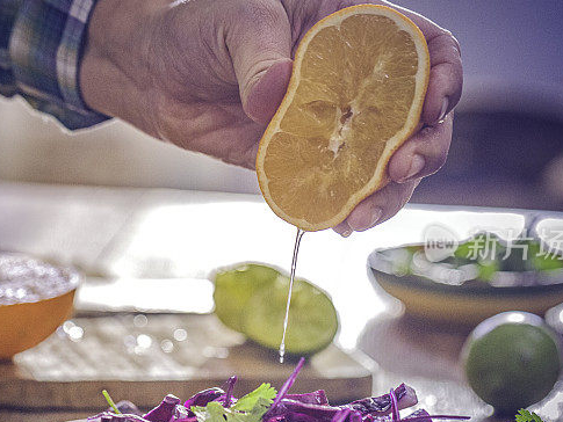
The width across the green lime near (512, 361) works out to 5 centimetres.
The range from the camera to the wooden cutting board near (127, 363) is 76 centimetres.
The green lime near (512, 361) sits 70 centimetres from the camera.
